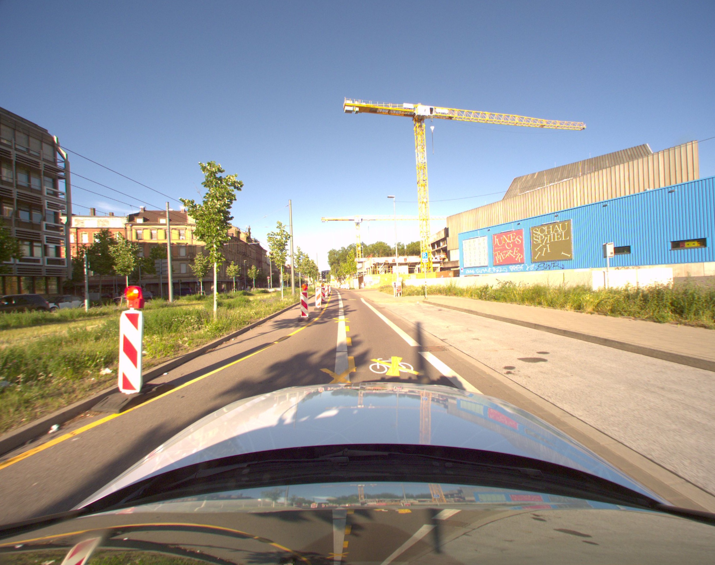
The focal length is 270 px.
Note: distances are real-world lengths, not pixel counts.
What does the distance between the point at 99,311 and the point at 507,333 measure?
69.3 ft

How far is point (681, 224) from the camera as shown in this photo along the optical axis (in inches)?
885

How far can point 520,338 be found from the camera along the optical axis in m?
6.44

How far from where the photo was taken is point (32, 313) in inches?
500

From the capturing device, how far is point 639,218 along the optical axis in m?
24.7

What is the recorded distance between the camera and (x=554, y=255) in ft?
102

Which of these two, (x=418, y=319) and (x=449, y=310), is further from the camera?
(x=449, y=310)

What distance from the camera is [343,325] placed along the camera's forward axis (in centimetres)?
929

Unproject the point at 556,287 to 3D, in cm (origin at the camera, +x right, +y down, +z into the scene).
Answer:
(874, 29, 1206)

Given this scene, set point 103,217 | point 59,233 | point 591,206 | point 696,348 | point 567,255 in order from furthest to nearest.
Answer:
point 103,217 > point 59,233 > point 567,255 > point 591,206 > point 696,348

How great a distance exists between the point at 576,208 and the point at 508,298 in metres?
24.3

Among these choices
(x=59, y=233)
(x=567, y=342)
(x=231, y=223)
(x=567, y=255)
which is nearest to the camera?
(x=567, y=342)

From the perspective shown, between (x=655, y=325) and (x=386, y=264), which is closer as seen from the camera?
(x=655, y=325)

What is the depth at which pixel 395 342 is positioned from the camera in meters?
6.70

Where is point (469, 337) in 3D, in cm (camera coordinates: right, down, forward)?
(278, 145, 699)

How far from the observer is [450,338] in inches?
277

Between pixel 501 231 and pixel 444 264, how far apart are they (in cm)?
3520

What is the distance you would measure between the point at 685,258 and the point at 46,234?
211ft

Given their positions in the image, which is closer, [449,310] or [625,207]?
[449,310]

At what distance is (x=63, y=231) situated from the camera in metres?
35.1

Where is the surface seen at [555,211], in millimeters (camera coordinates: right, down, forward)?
(22193, -7854, 30776)

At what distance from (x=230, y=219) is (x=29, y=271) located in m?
37.7

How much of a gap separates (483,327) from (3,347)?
10.7m
